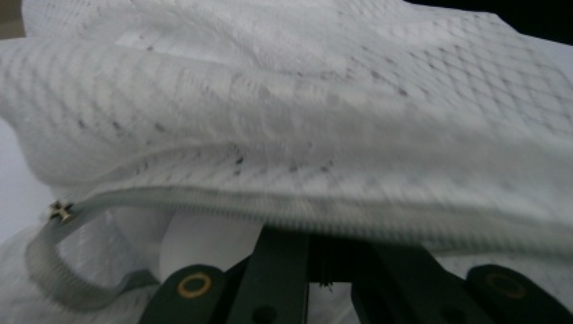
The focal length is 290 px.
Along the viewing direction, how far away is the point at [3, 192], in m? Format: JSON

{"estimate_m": 0.164}

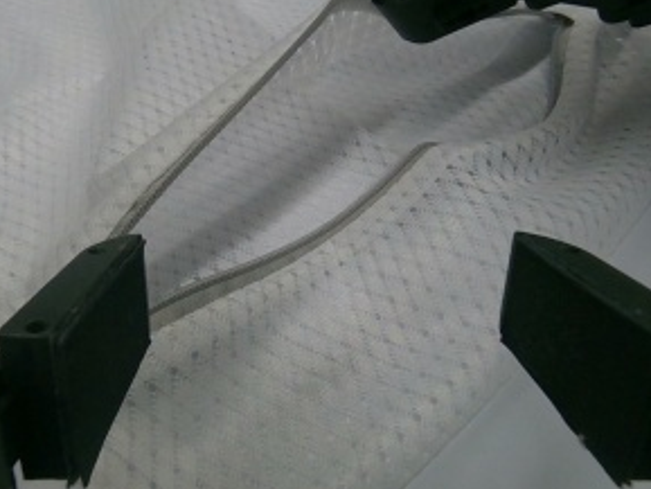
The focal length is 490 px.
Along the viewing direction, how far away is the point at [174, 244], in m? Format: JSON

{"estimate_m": 0.151}

